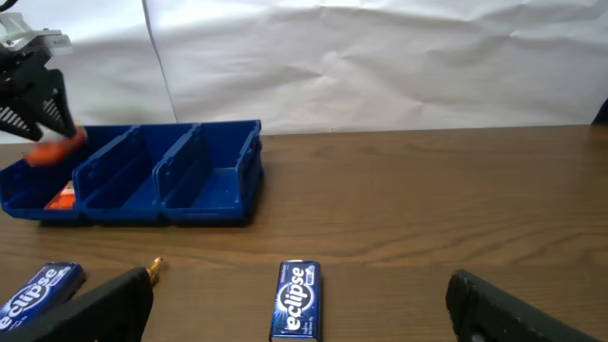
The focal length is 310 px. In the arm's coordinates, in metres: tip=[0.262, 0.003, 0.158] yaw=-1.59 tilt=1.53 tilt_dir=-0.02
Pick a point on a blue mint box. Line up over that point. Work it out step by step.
Blue mint box: pixel (296, 314)
Spot straight below the gripper: below the image
Gap right in the image: about -0.015 m
Gap up in the image: about 0.086 m
Image right, in the arm's axes = (cos(yaw), sin(yaw)) = (cos(-1.59), sin(-1.59)) = (-0.019, -1.000)
Image up, in the arm's axes = (-sin(yaw), cos(yaw)) = (1.000, -0.019)
Move = gap right * image right + gap up * image up = -0.015 * (-0.019, -1.000) + 0.086 * (1.000, -0.019) = (0.086, 0.013) m
Goal = tip + move = (0.262, 0.003) + (0.086, 0.013) = (0.348, 0.016) m
Length of the move = sqrt(0.086^2 + 0.013^2) = 0.087 m
Lined up already (within 0.02 m)? 0.087 >= 0.02, so no
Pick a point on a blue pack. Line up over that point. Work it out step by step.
Blue pack: pixel (49, 289)
Spot straight below the gripper: below the image
Gap right in the image: about -0.244 m
Gap up in the image: about 0.116 m
Image right, in the arm's axes = (cos(yaw), sin(yaw)) = (cos(-1.59), sin(-1.59)) = (-0.019, -1.000)
Image up, in the arm's axes = (-sin(yaw), cos(yaw)) = (1.000, -0.019)
Move = gap right * image right + gap up * image up = -0.244 * (-0.019, -1.000) + 0.116 * (1.000, -0.019) = (0.121, 0.242) m
Goal = tip + move = (0.262, 0.003) + (0.121, 0.242) = (0.383, 0.245) m
Length of the move = sqrt(0.121^2 + 0.242^2) = 0.271 m
Lined up already (within 0.02 m)? 0.271 >= 0.02, so no
